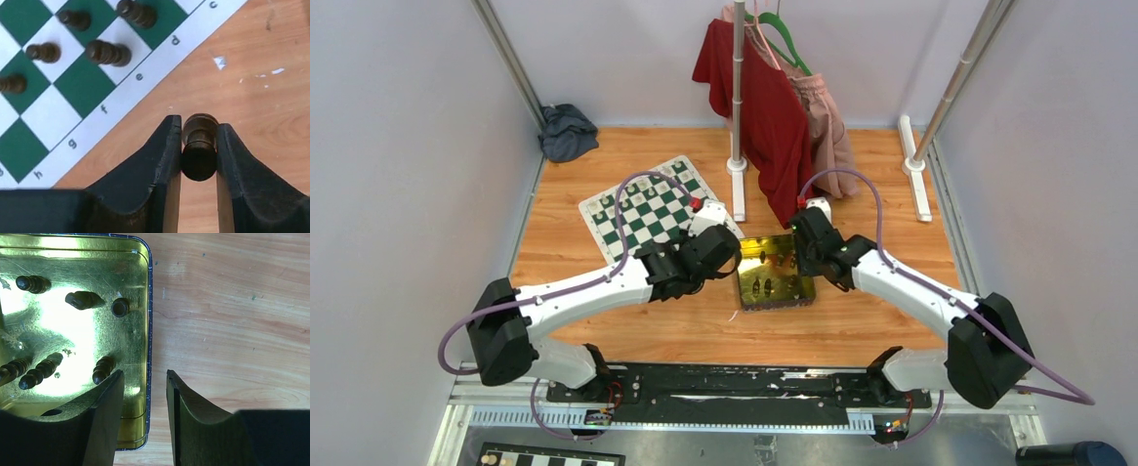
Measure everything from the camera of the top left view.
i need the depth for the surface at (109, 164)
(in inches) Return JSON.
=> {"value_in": 11.9}
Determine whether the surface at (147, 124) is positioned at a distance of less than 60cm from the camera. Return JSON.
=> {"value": true}
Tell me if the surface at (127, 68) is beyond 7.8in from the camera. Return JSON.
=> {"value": true}
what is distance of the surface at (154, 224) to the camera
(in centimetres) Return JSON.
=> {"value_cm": 6.8}
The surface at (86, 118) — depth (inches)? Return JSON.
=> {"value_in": 11.9}
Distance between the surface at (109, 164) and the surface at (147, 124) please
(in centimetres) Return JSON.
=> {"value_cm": 4.3}
